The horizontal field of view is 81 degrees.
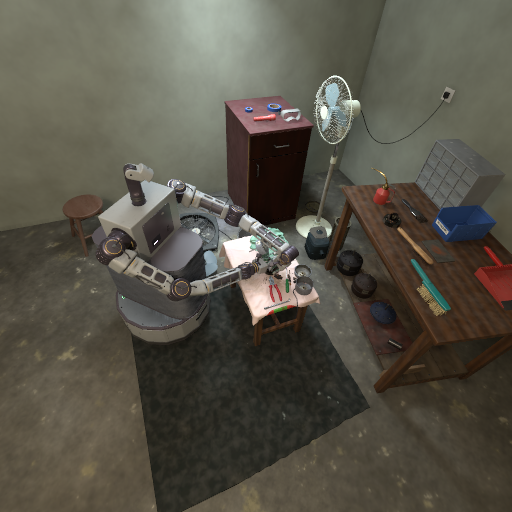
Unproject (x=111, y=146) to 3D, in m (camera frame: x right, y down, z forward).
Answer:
(-1.194, -0.905, 2.465)

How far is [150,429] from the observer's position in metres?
1.640

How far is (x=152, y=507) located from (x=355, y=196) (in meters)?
1.989

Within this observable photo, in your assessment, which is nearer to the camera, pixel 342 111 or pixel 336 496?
pixel 336 496

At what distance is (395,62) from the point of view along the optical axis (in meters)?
2.506

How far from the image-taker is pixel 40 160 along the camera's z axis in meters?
2.346

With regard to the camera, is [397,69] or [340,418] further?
[397,69]

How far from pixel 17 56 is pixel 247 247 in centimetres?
188.8

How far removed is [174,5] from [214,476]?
284.7cm

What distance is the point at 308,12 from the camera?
230.5cm

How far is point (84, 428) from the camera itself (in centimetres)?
163.2

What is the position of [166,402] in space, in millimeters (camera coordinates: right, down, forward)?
(-521, 853, 1737)

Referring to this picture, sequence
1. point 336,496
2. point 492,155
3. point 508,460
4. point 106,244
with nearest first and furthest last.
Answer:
point 106,244, point 336,496, point 508,460, point 492,155

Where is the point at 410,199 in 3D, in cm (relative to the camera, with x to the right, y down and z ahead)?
(97.9, -35.8, 188.9)

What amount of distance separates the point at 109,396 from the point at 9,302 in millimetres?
1109

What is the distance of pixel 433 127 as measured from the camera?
2.327 m

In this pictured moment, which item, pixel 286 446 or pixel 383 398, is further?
pixel 383 398

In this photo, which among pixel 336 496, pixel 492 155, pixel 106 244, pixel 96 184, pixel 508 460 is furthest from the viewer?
pixel 96 184

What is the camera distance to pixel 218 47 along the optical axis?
2.249 meters

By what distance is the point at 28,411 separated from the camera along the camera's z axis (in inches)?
65.96

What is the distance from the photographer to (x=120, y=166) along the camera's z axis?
2.608 metres

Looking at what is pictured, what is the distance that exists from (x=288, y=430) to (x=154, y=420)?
0.752 meters

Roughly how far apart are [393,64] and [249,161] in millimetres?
1533
